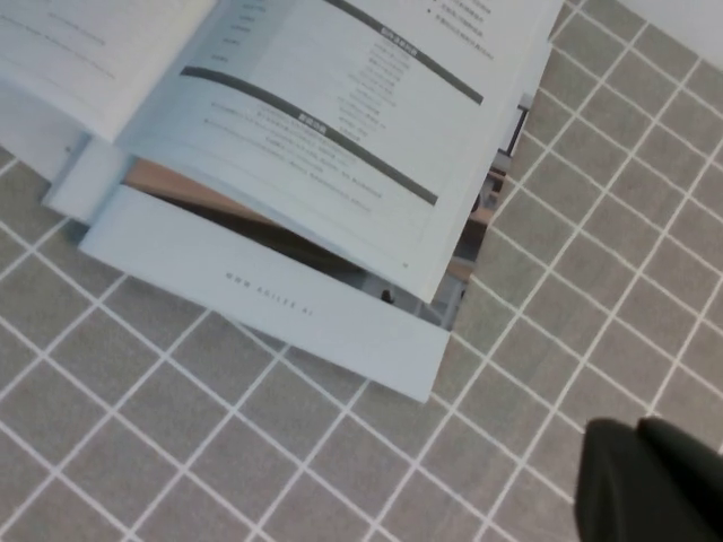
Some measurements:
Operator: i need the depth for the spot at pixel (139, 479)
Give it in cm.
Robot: 35.7 centimeters
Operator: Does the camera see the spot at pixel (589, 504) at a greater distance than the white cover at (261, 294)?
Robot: no
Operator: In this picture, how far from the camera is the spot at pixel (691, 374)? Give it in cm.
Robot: 44.1 centimeters
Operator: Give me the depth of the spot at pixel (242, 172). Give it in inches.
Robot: 15.5 inches
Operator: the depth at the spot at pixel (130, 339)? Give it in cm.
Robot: 38.1 centimeters
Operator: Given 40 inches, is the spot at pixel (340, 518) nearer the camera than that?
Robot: yes
